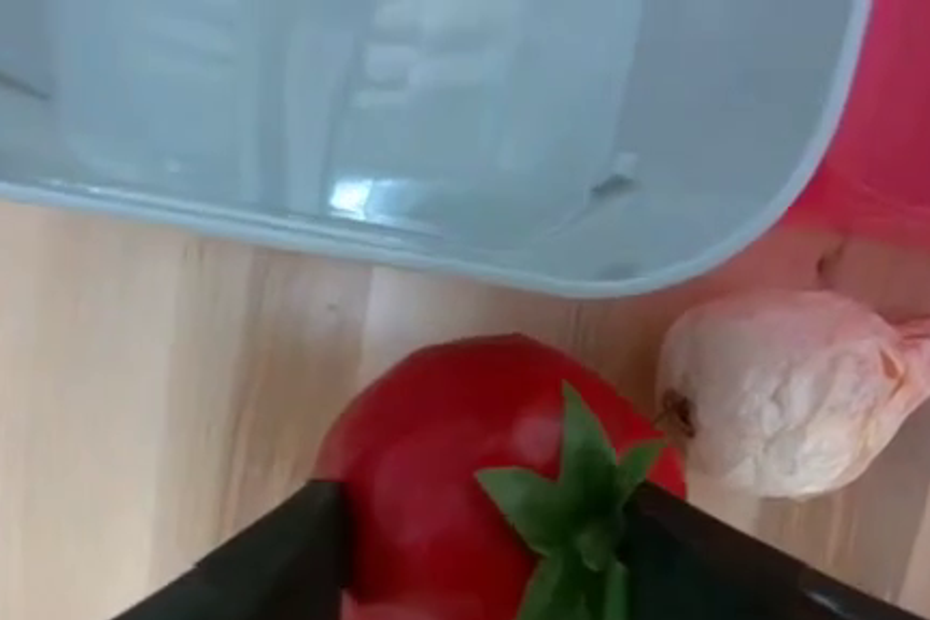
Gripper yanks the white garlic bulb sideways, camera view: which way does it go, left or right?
Left.

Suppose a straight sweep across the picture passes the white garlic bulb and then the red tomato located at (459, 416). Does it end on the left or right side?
Left.

